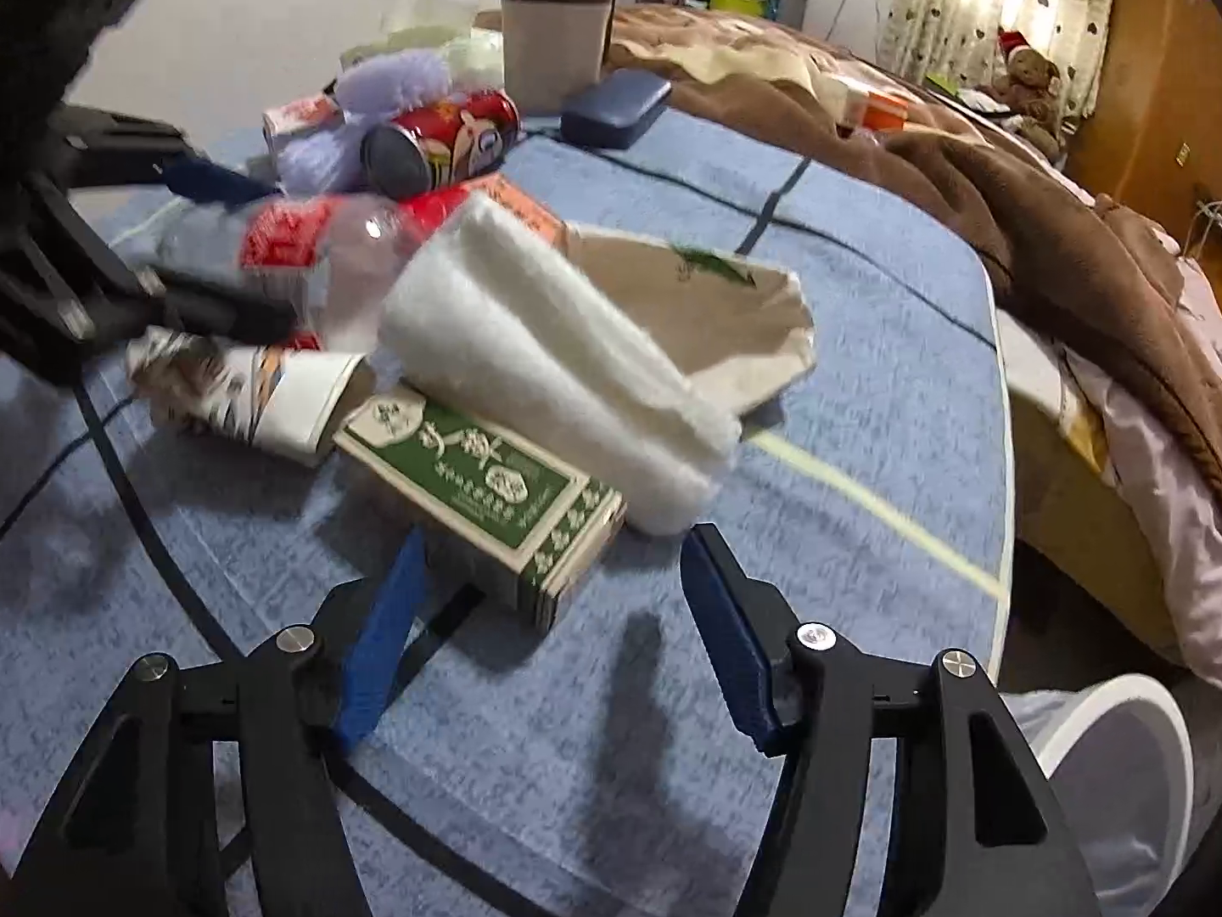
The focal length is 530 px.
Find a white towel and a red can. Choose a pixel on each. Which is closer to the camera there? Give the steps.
White towel: pixel (496, 327), depth ≈ 12.8 cm
Red can: pixel (434, 146), depth ≈ 23.1 cm
Comparison: 12.8 < 23.1
Answer: white towel
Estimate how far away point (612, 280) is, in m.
0.154
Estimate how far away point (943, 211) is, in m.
0.425
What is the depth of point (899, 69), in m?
1.528
